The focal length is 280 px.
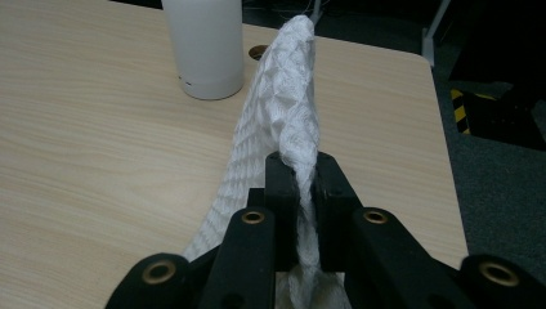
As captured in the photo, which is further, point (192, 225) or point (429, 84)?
point (429, 84)

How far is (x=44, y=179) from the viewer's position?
25.9 cm

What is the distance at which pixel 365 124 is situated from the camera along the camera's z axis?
13.12 inches

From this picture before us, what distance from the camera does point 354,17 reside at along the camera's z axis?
2048 millimetres

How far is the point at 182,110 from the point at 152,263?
297mm

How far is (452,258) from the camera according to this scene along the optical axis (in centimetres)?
22.9

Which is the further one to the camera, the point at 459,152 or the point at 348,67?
the point at 459,152

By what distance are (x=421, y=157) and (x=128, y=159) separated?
30.8cm

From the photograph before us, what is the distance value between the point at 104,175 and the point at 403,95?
36.7 cm

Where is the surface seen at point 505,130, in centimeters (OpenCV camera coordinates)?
(114.1, -11.5, 136.0)

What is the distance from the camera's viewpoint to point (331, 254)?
8.0cm

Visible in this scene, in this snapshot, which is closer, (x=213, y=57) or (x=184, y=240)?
(x=184, y=240)

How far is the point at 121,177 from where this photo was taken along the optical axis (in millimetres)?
266

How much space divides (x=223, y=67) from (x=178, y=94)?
74 millimetres

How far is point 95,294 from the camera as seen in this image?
199mm

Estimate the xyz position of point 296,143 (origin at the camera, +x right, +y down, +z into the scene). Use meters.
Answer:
(0.008, -0.003, 0.092)

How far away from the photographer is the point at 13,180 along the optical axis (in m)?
0.257

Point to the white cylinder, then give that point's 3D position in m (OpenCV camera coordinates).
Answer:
(205,44), at (-0.070, -0.115, 0.293)

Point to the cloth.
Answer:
[283, 121]
